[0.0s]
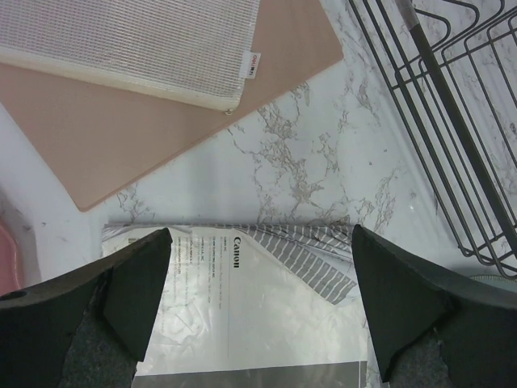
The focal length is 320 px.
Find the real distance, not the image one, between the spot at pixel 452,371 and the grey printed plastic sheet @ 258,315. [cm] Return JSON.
{"result_cm": 24.9}
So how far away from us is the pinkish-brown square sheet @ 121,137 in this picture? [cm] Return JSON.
{"result_cm": 29.5}
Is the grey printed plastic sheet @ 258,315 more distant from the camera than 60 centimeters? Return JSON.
{"result": false}
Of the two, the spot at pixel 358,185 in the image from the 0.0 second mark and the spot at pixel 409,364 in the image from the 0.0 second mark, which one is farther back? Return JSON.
{"result": "spot at pixel 358,185 in the image from the 0.0 second mark"}
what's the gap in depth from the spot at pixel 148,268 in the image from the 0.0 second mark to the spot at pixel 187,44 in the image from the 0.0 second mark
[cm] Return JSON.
{"result_cm": 17.4}
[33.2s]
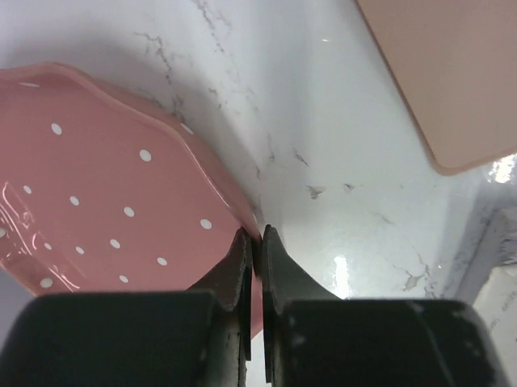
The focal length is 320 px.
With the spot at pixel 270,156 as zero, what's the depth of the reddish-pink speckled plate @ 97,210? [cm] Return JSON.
{"result_cm": 4.1}
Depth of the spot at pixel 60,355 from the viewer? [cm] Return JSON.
{"result_cm": 3.0}
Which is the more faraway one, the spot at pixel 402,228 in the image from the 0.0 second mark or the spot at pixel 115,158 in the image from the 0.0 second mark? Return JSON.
{"result": "spot at pixel 402,228 in the image from the 0.0 second mark"}
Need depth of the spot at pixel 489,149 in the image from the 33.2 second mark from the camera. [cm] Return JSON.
{"result_cm": 11.1}
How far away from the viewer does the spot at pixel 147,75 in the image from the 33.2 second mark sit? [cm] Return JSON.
{"result_cm": 13.5}
